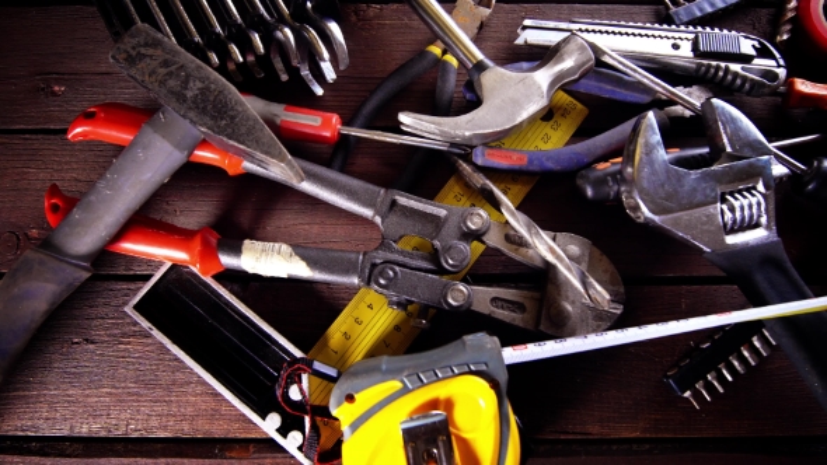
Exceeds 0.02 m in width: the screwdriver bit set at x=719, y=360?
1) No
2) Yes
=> 2
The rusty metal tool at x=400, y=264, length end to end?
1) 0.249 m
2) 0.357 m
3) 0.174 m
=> 2
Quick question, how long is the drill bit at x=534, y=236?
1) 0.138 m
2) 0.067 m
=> 1
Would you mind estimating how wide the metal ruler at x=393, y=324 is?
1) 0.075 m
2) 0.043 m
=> 2
